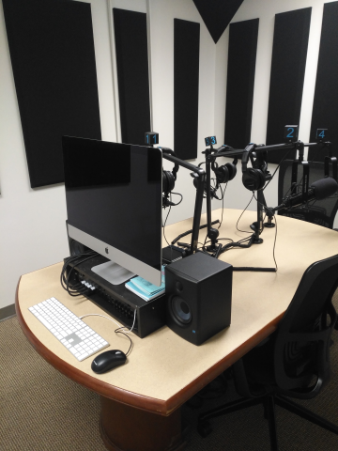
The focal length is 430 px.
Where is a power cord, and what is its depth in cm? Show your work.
Location: (67, 275)
Endpoints: (69, 294), (84, 252)
Size in pixels = √((84 - 69)² + (294 - 252)²) = 45 px
Actual size ≈ 18.7 cm
Distance from the camera = focal length · actual size / size in pixels = 430 · 18.7 / 45 = 178.7 cm
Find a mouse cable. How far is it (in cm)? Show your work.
Location: (118, 329)
Endpoints: (88, 313), (132, 343)
Size in pixels = √((132 - 88)² + (343 - 313)²) = 53 px
Actual size ≈ 19.2 cm
Distance from the camera = focal length · actual size / size in pixels = 430 · 19.2 / 53 = 155.8 cm
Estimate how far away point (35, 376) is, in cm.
229.2
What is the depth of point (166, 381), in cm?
134.3
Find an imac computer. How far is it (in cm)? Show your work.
Location: (116, 206)
Endpoints: (96, 140), (148, 281)
Size in pixels = √((148 - 96)² + (281 - 140)²) = 150 px
Actual size ≈ 55.8 cm
Distance from the camera = focal length · actual size / size in pixels = 430 · 55.8 / 150 = 160.0 cm
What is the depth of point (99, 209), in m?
1.70
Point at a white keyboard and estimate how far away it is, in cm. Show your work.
Location: (69, 329)
Endpoints: (37, 303), (97, 351)
Size in pixels = √((97 - 37)² + (351 - 303)²) = 77 px
Actual size ≈ 27.6 cm
Distance from the camera = focal length · actual size / size in pixels = 430 · 27.6 / 77 = 154.1 cm
